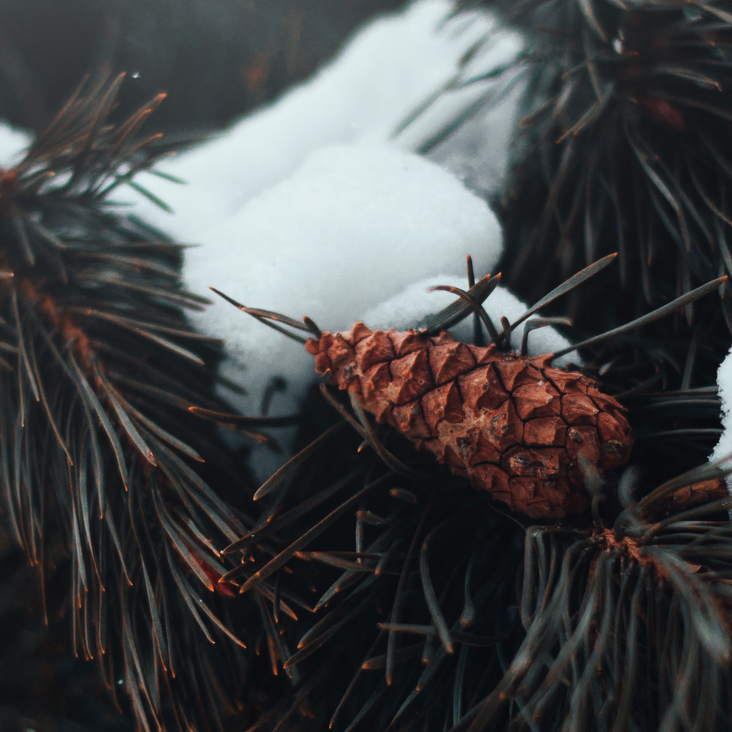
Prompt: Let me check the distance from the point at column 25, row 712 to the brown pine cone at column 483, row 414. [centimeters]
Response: Around 12.2 cm, point to point.

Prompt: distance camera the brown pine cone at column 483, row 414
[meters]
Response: That's 0.136 m.

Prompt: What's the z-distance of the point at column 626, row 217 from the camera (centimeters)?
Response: The point at column 626, row 217 sits about 16.7 cm away.

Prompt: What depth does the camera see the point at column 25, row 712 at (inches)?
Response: Close to 7.4 in.

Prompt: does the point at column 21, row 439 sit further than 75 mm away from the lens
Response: Yes

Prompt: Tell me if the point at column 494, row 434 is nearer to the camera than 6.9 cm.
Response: No

